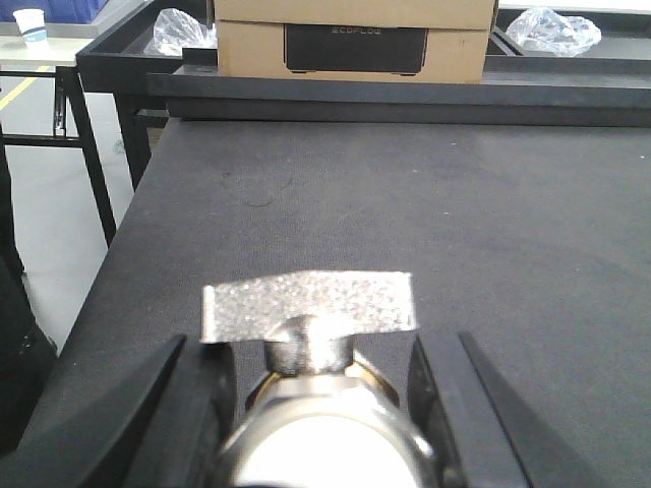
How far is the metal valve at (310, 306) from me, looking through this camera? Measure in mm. 98 millimetres from the camera.
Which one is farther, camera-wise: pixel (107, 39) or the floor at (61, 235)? The floor at (61, 235) lies farther out.
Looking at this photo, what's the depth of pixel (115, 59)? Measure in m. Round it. That's 1.24 metres.
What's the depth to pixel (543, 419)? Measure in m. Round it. It's roughly 0.43 metres from the lens.
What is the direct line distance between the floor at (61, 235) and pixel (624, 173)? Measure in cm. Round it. Somewhere around 192 centimetres.
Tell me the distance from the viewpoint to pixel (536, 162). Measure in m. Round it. I'd say 0.82 metres.
